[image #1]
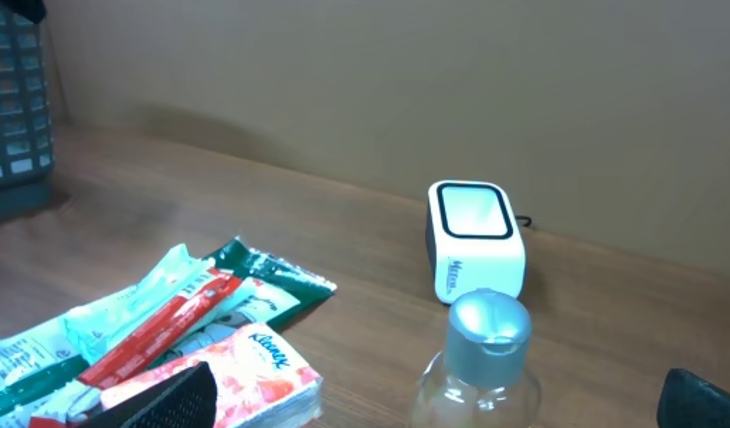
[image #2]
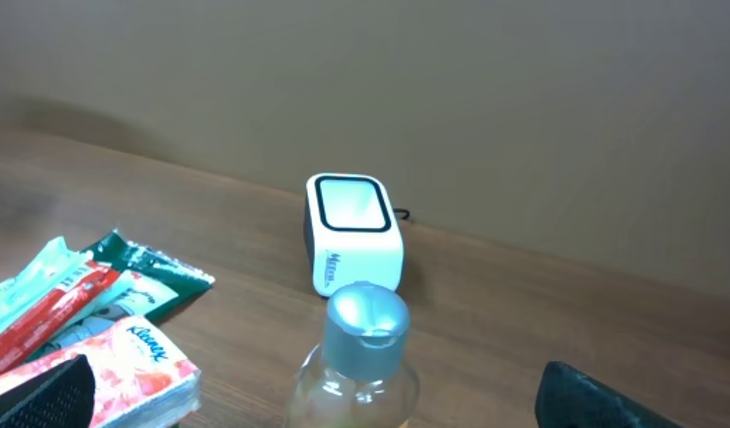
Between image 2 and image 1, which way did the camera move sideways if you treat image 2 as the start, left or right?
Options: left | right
left
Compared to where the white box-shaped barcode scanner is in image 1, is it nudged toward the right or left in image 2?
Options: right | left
left
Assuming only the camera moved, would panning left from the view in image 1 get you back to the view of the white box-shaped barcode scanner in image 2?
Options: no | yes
no
